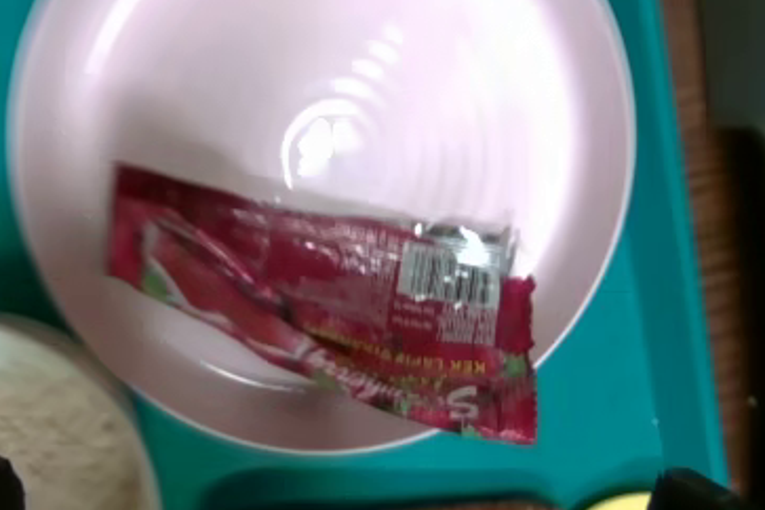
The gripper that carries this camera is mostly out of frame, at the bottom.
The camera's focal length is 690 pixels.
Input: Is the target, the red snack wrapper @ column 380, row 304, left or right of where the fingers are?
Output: Right.
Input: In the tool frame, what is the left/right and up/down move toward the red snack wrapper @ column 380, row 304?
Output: 1.4 centimetres to the right and 3.8 centimetres down.
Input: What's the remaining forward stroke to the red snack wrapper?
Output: 11.8 centimetres.
